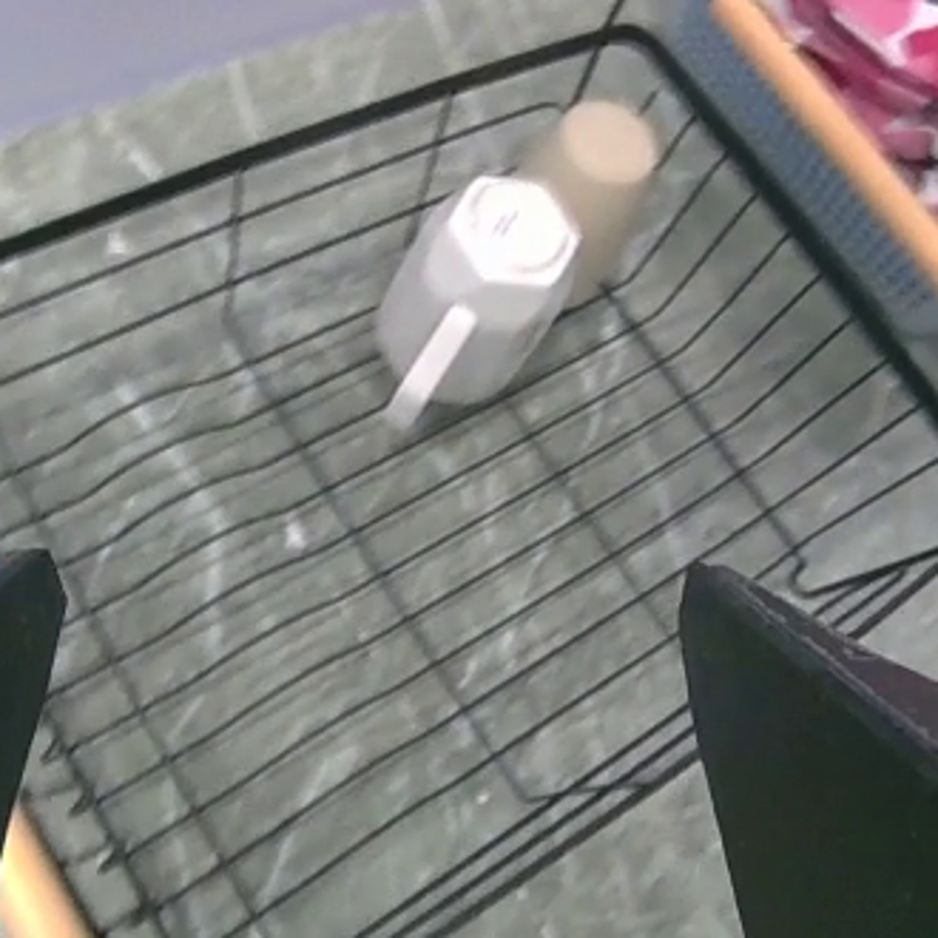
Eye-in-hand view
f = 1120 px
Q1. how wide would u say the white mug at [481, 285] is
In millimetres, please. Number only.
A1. 77

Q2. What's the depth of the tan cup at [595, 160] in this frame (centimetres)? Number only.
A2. 55.4

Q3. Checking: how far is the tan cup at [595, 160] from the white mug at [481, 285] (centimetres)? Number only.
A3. 10.0

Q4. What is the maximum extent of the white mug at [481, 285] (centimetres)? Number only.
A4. 13.4

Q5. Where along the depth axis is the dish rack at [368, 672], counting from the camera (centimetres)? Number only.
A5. 55.9

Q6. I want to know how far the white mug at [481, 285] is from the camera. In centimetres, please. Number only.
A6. 51.2

